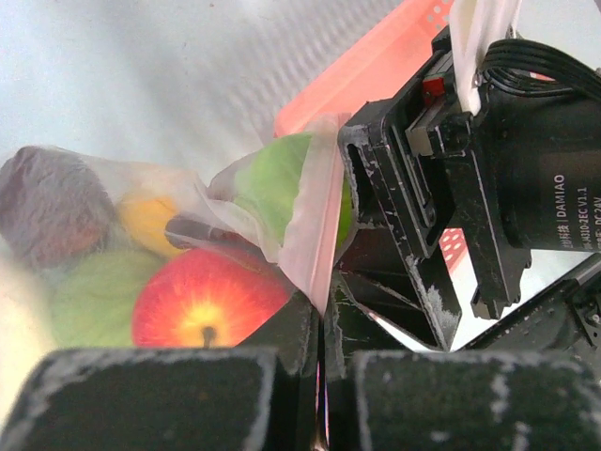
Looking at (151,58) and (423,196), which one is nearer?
(423,196)

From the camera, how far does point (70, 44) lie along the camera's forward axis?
0.398 metres

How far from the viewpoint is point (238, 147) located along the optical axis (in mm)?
418

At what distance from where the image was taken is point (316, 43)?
0.463 meters

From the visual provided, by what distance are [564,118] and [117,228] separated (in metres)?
0.346

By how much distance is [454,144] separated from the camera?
113 mm

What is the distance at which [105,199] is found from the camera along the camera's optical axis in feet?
1.206

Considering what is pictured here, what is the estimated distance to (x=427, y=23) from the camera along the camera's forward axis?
495 mm

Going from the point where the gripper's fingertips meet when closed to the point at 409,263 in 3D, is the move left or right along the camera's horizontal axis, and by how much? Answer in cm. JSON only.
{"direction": "right", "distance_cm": 2.8}

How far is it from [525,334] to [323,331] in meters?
0.463

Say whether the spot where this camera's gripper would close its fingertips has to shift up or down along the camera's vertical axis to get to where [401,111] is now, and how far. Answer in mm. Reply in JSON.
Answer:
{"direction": "up", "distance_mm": 53}

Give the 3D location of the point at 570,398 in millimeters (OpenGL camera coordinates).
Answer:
(21, -14, -30)

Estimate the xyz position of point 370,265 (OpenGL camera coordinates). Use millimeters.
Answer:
(31, -17, -174)

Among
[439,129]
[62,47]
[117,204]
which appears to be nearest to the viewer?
[439,129]

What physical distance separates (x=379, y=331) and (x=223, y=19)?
442 mm

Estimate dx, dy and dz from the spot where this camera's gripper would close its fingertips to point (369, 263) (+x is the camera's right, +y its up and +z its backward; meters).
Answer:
(0.021, 0.003, -0.024)

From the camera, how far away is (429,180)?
0.127 metres

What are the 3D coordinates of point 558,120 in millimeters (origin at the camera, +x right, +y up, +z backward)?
(80, 32, -119)

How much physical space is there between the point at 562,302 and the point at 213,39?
0.510m

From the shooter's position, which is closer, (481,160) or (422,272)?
(481,160)

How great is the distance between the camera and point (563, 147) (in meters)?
0.117

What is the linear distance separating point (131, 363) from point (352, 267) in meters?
0.154

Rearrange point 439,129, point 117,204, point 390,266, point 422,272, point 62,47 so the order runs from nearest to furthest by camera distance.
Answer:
1. point 439,129
2. point 422,272
3. point 390,266
4. point 117,204
5. point 62,47

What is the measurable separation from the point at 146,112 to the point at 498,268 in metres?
0.367

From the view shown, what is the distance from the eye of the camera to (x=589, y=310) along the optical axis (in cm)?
47.5

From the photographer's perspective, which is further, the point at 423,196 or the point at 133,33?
the point at 133,33

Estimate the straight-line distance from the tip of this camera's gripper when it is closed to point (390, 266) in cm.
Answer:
3.3
